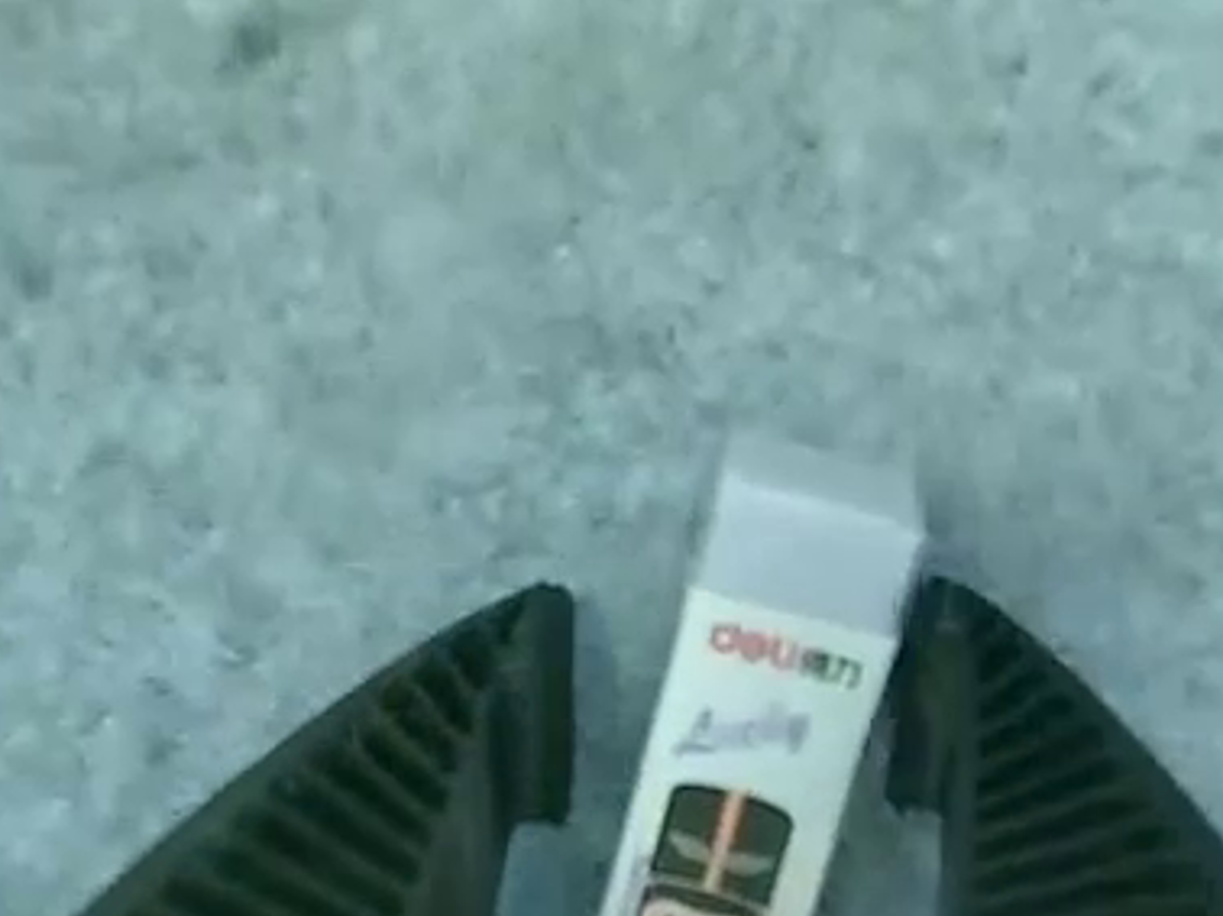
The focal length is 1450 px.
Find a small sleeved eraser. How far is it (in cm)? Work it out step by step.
Pixel: (768, 762)
Edge pixels: (640, 778), (836, 831)
Size in pixels = sqrt((836 - 640)^2 + (831 - 778)^2) = 203 px
Real size ≈ 1.5 cm
Depth = focal length * real size / size in pixels = 1450 * 1.5 / 203 = 10.7 cm
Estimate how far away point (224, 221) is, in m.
0.123
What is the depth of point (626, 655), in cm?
12.7
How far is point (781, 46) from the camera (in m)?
0.117
